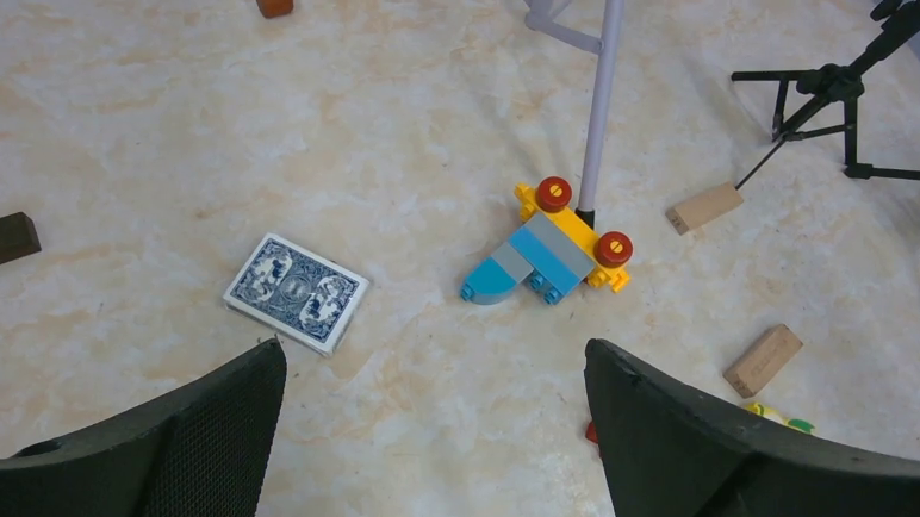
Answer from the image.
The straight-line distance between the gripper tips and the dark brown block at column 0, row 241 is 395 mm.
